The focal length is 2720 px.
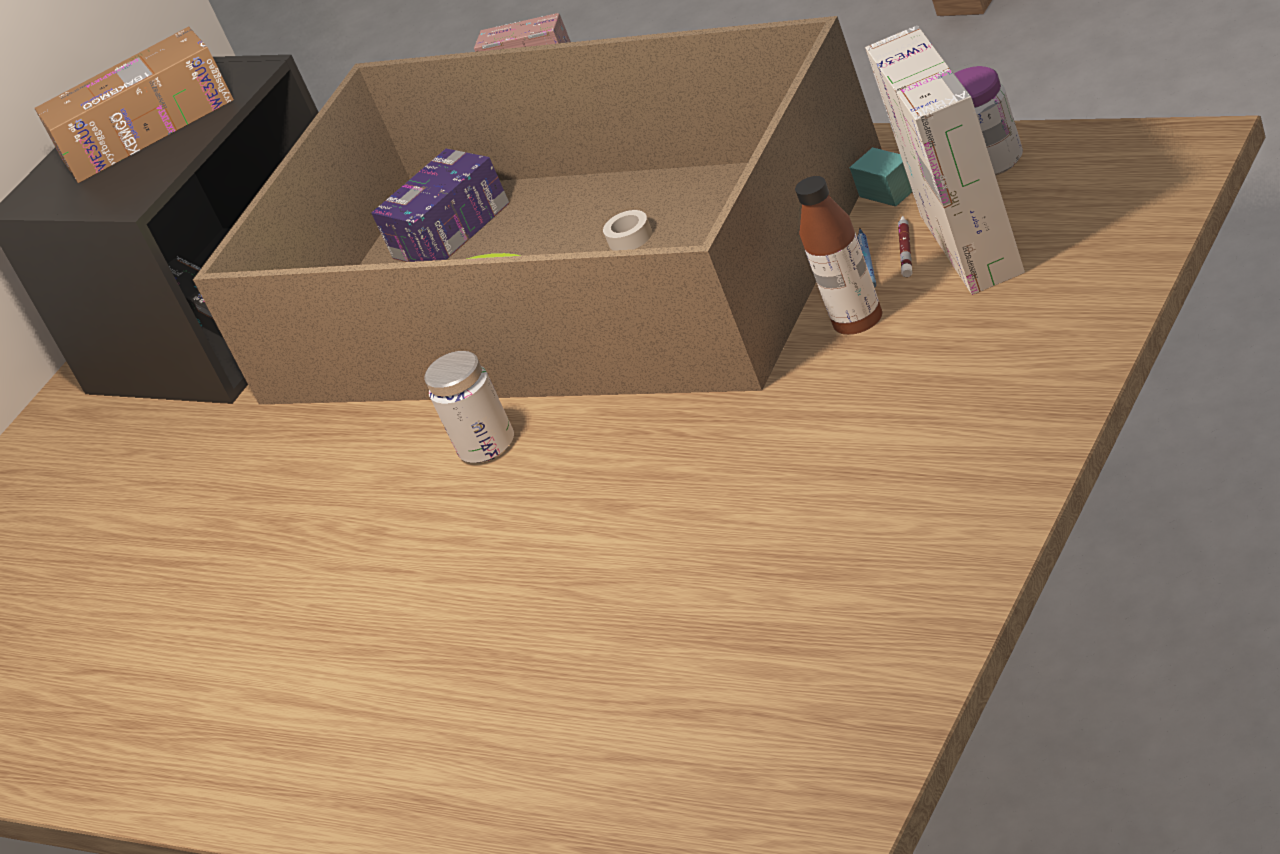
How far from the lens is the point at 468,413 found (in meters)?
2.655

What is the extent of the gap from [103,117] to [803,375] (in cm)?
82.4

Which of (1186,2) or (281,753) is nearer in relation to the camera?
(281,753)

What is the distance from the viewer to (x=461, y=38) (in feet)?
15.960

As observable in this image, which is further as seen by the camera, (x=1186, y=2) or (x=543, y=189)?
(x=1186, y=2)

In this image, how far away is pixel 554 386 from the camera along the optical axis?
273.8cm

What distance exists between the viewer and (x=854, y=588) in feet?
7.751

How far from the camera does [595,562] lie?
2.513 metres

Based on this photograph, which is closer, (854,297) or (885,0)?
(854,297)

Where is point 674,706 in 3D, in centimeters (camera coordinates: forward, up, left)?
(232.0, -23.8, -2.9)

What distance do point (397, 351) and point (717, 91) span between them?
456 mm

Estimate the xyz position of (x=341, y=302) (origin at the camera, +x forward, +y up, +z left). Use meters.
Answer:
(2.768, 0.127, 0.304)

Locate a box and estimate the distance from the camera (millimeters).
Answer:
(134, 104), 2904 millimeters

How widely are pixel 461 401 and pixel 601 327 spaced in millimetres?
154

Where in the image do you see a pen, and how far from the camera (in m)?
(905, 247), 2.728 m

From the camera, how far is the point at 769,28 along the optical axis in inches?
111.79

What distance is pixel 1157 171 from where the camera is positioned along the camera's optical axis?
8.872 feet

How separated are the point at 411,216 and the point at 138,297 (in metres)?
0.313

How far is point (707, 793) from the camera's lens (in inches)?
87.55
